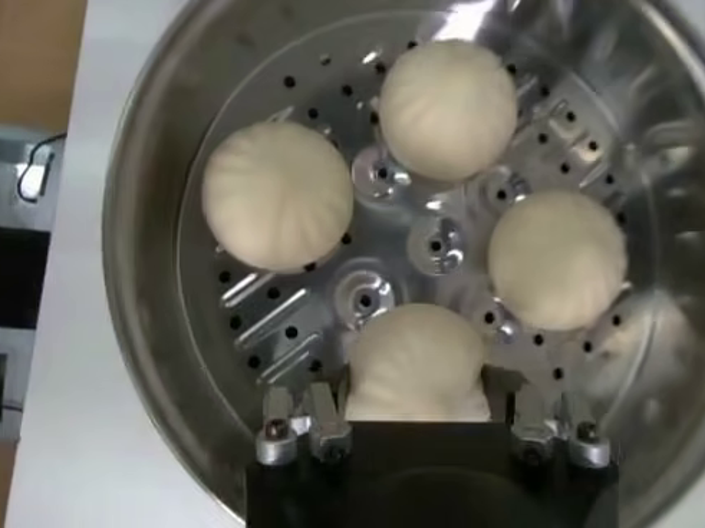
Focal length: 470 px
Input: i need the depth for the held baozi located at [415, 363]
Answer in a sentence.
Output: The scene depth at the held baozi located at [415, 363] is 22.0 cm.
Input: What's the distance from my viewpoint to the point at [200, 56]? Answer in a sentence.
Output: From where the picture was taken, the point at [200, 56] is about 21.0 cm away.
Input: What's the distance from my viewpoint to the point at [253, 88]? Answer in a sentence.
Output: The point at [253, 88] has a depth from the camera of 26.7 cm.
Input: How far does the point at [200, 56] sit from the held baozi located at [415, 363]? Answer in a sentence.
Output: In the real scene, the held baozi located at [415, 363] and the point at [200, 56] are separated by 16.8 cm, point to point.
